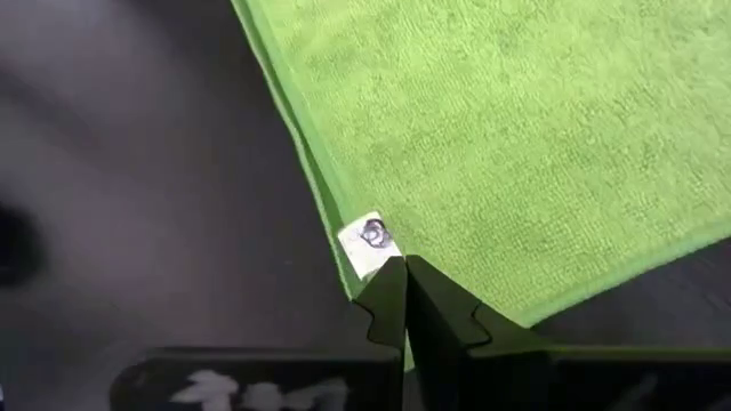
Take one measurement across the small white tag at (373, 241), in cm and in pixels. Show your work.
Real size ≈ 2.0 cm
Opposite edges: (347, 256), (388, 233)
Apparent size = √((388 - 347)² + (256 - 233)²) = 47 px
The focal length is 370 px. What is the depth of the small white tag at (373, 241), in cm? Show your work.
Distance = focal length · real size / apparent size = 370 · 2.0 / 47 = 15.7 cm
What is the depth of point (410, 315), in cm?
8.8
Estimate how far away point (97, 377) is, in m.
0.196
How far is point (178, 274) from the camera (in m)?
0.189
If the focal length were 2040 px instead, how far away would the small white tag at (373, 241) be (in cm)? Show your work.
Distance = focal length · real size / apparent size = 2040 · 2.0 / 47 = 86.8 cm
